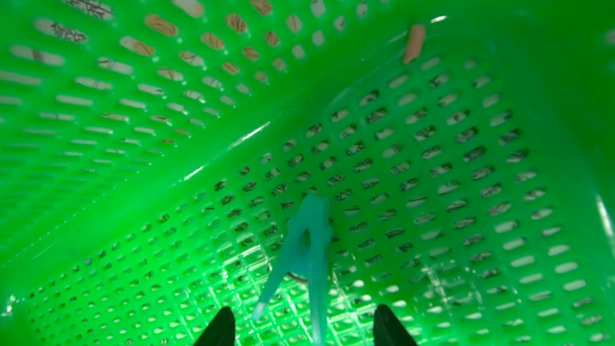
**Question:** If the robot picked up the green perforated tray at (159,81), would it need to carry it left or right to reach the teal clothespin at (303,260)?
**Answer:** right

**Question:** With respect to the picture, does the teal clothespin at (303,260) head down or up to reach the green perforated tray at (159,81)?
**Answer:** up

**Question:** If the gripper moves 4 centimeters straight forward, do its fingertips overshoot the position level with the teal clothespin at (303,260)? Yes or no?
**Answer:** yes

